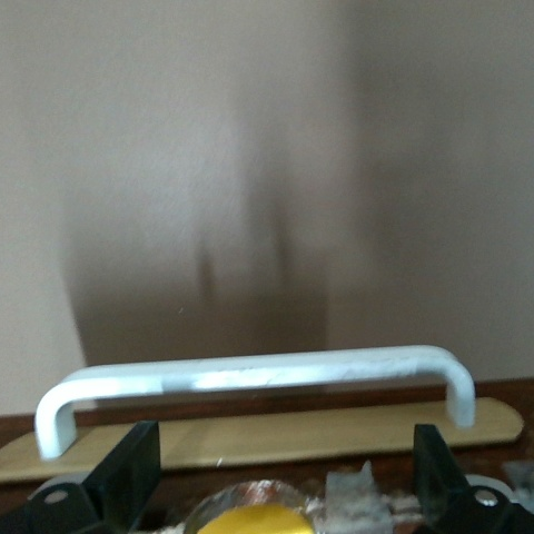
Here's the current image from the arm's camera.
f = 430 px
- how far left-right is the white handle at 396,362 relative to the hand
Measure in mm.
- From here, 42 millimeters right.
